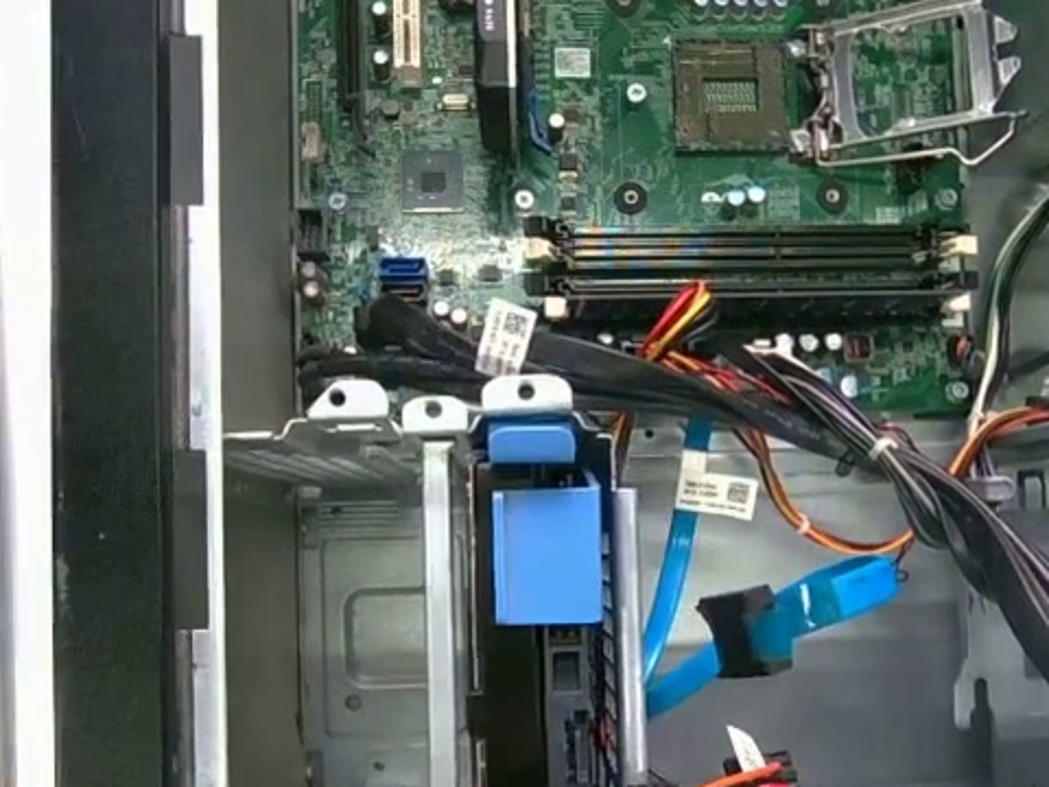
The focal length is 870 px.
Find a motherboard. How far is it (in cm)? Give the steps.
Location: (571, 138)
Endpoints: (298, 186), (962, 186)
Apparent span = 962 - 298 = 664 px
Actual span: about 24.2 cm
Distance = focal length * actual span / apparent span = 870 * 24.2 / 664 = 31.7 cm
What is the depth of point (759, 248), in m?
0.307
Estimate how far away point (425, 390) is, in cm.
25.5
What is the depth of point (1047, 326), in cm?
32.8
